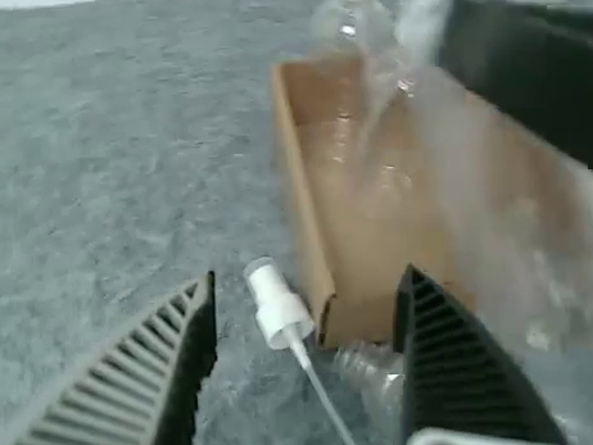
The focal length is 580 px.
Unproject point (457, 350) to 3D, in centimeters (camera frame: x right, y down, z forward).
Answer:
(2.7, 2.2, 10.1)

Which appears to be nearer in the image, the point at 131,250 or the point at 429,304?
the point at 429,304

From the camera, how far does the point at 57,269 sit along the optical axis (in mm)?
300

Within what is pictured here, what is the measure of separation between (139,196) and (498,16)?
270 mm

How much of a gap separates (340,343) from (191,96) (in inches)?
7.91

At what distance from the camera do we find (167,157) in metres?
0.350

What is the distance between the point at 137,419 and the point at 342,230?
0.240 meters

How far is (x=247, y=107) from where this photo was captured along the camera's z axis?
0.378 m

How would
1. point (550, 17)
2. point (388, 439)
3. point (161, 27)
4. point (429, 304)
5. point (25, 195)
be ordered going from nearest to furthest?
1. point (550, 17)
2. point (429, 304)
3. point (388, 439)
4. point (25, 195)
5. point (161, 27)

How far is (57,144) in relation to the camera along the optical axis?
13.95 inches

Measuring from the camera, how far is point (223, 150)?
0.354 m

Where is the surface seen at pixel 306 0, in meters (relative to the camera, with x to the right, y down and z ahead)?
(0.008, -0.178, 0.456)

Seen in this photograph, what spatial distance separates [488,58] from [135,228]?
25.6cm

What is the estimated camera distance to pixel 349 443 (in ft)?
0.827

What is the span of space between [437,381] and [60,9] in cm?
44.6

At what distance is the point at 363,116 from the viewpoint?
1.162 ft

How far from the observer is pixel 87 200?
0.328m

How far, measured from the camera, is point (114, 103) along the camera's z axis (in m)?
0.378

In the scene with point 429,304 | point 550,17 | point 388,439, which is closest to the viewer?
point 550,17

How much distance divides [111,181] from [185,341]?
25.4cm

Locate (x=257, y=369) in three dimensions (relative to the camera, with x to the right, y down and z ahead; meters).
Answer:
(-0.018, 0.068, 0.270)

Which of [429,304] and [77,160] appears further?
[77,160]

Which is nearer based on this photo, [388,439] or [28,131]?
[388,439]
